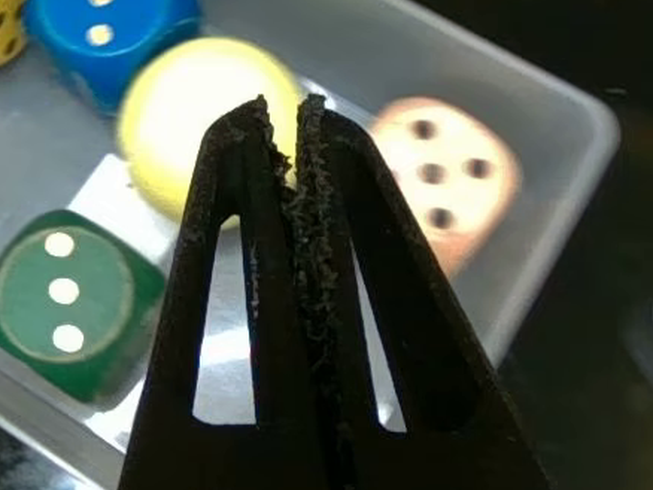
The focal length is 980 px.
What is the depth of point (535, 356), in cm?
34.8
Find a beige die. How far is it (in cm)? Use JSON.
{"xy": [449, 160], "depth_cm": 31.2}
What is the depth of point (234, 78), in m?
0.32
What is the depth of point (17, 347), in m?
0.30
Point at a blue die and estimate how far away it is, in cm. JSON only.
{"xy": [111, 3], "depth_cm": 33.9}
